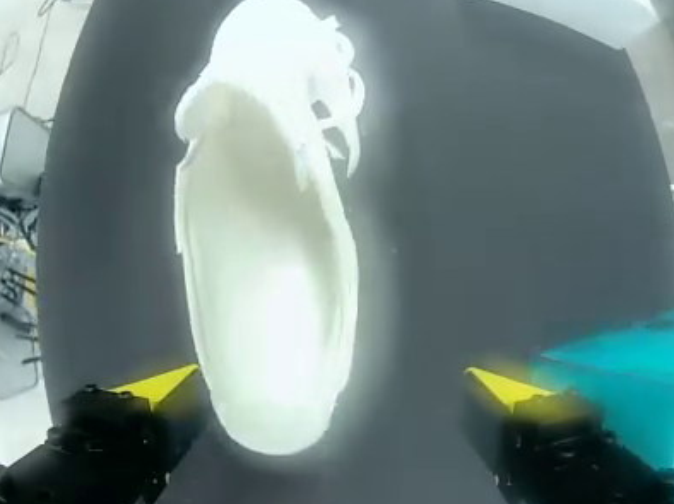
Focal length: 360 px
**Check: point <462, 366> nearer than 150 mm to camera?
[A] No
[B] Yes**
A

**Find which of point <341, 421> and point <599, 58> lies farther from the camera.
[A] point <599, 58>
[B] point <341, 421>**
A

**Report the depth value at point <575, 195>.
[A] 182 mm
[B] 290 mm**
B

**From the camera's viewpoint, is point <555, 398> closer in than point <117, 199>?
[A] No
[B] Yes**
B

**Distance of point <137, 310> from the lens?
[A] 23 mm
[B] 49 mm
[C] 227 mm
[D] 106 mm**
C

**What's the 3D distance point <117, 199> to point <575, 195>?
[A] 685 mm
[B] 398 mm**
B

